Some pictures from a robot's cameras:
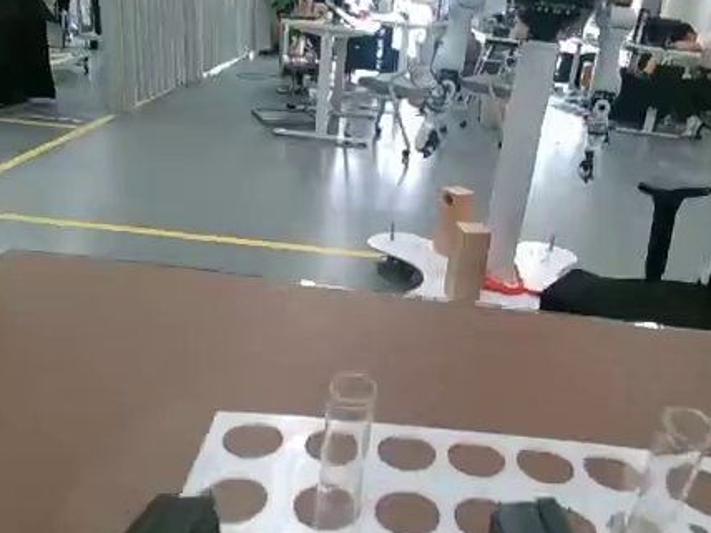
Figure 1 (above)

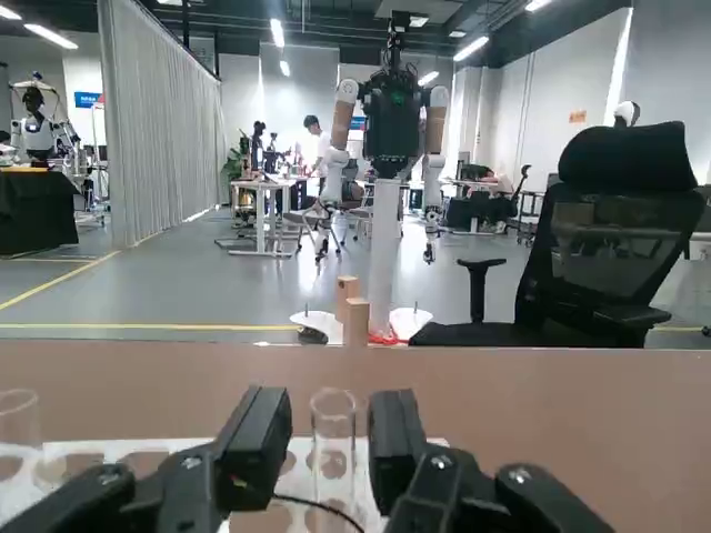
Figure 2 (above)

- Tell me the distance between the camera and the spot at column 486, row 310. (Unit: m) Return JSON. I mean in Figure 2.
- {"estimate_m": 3.15}
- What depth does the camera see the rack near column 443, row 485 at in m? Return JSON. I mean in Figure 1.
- {"estimate_m": 0.23}
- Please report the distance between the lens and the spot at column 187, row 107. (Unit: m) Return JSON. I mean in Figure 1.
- {"estimate_m": 5.01}
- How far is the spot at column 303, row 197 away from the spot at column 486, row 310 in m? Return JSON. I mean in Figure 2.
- {"estimate_m": 3.33}
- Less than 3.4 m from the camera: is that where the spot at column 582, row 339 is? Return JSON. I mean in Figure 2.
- {"estimate": true}
